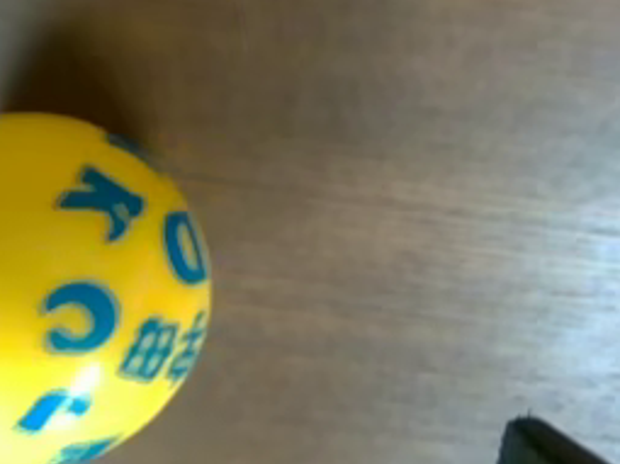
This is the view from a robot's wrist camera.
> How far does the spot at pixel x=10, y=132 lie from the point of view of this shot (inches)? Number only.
5
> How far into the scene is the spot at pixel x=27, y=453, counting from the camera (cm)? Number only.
13
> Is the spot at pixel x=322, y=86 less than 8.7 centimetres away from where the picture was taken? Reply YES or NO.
NO
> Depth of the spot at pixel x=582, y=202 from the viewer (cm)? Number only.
17
